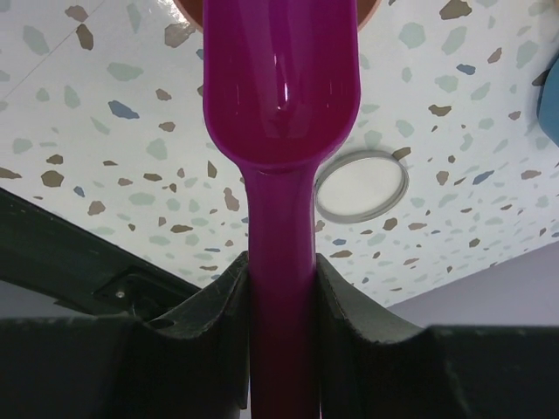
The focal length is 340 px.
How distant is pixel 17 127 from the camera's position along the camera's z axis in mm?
228

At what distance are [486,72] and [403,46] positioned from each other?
73 mm

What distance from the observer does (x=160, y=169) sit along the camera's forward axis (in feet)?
0.893

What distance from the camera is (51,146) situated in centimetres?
24.2

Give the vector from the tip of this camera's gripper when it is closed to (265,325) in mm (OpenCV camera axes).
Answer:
(-5, 17, -39)

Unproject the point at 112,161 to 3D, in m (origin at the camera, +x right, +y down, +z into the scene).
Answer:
(-0.132, -0.040, 0.260)

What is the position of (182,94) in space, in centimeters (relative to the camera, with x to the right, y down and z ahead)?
(-7.0, -8.0, 22.8)

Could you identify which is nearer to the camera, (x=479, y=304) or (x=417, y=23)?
(x=417, y=23)

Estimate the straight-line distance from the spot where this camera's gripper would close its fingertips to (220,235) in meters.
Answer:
0.205

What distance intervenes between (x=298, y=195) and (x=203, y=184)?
0.196 m

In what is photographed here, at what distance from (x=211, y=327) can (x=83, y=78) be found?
0.694 feet

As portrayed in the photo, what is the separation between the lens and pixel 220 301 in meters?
0.088

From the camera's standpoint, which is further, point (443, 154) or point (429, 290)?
point (429, 290)

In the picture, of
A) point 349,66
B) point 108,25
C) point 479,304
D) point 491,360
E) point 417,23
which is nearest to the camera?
point 491,360

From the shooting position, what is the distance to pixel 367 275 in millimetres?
450

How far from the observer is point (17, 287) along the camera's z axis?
353 millimetres

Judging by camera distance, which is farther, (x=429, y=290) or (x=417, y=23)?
(x=429, y=290)

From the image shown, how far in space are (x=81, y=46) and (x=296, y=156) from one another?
0.173 metres

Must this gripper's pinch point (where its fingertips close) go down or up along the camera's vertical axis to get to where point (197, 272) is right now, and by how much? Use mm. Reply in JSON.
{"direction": "down", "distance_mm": 47}

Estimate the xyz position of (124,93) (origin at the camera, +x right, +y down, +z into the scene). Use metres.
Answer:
(-0.105, -0.079, 0.221)

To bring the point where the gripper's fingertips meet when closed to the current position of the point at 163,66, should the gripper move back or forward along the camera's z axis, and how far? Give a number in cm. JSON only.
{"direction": "forward", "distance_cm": 6.3}

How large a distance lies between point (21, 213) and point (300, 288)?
28.2cm

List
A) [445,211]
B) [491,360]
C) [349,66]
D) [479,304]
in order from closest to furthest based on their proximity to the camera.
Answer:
[491,360] < [349,66] < [445,211] < [479,304]

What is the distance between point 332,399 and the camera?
3.03 inches

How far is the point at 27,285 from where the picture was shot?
0.347m

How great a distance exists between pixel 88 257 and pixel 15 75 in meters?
0.183

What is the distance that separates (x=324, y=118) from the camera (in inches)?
4.15
